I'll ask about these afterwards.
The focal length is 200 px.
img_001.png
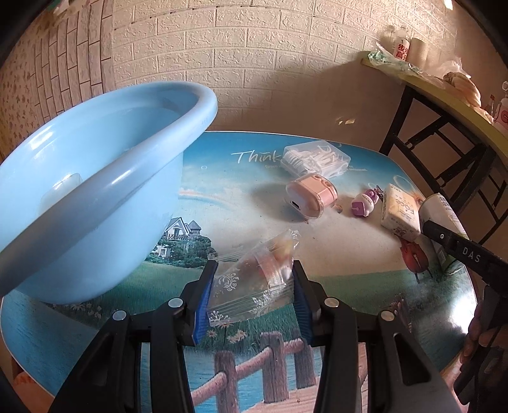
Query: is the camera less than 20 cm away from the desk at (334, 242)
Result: Yes.
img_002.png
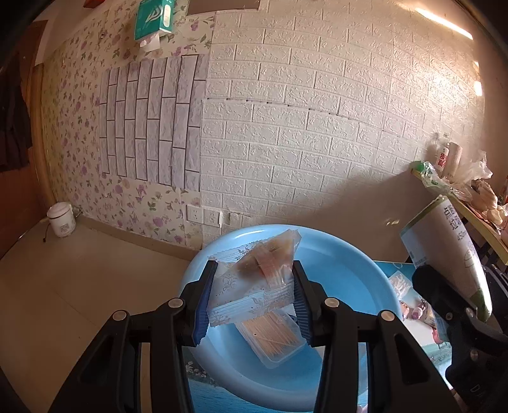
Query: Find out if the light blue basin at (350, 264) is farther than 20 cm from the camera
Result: Yes.
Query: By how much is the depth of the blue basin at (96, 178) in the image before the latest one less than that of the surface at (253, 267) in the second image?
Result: 6.7 cm.
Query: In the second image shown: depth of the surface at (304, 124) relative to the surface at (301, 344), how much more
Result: 42.7 cm.
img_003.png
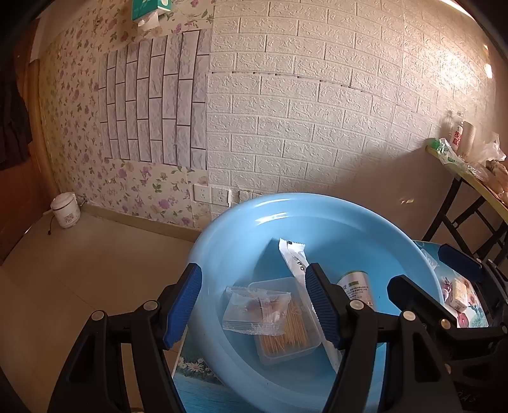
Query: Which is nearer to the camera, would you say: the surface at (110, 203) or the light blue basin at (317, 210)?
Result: The light blue basin at (317, 210).
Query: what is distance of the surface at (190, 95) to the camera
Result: 61.5 cm.
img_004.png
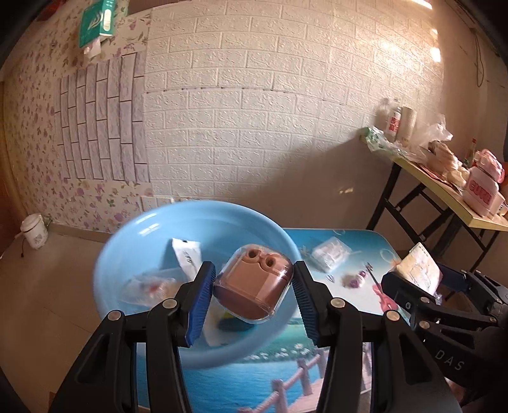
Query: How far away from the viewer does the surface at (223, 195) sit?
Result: 85.0 cm.
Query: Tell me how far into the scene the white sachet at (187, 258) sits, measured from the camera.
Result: 28.9 cm.
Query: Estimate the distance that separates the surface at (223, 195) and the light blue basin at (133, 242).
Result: 61.7 cm.
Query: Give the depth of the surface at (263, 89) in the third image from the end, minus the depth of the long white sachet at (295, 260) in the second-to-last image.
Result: 35.9 cm.
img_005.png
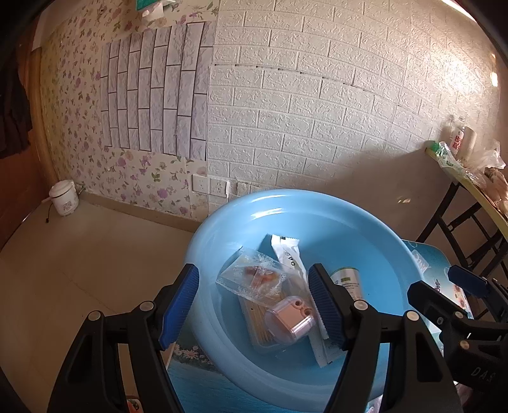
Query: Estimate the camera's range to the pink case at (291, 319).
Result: 15.2 cm.
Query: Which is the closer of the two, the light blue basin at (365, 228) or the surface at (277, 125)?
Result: The light blue basin at (365, 228).
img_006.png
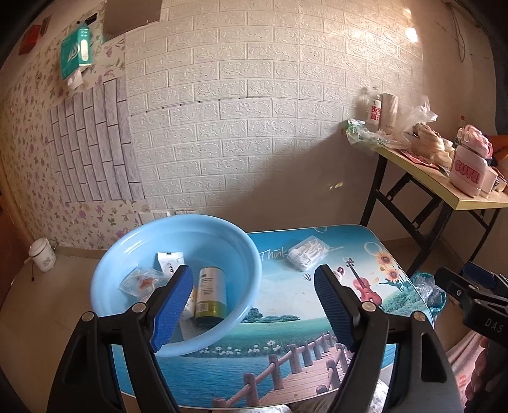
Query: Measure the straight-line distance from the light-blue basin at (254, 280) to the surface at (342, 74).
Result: 80.8 cm.
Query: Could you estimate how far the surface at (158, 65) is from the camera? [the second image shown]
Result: 56.8 cm.
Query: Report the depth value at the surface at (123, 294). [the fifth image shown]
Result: 77.1 cm.
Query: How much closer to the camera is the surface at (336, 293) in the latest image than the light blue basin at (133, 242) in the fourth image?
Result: 16.6 cm.
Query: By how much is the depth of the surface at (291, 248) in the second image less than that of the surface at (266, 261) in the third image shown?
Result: 12.6 cm.
